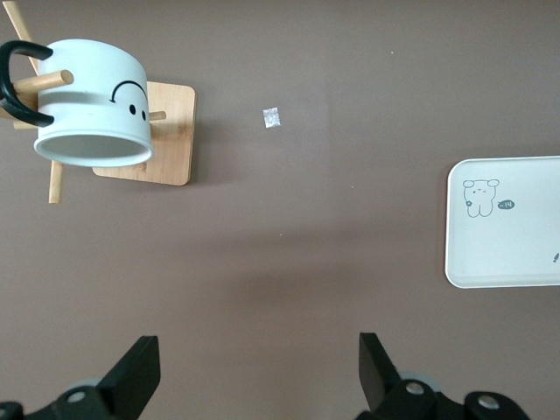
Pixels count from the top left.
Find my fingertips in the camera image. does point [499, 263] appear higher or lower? Higher.
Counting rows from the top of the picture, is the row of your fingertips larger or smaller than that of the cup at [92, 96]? Larger.
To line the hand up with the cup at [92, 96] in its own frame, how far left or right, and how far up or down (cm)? Left: 14.4cm / up: 14.7cm.
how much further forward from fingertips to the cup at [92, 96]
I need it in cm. About 12.2cm.
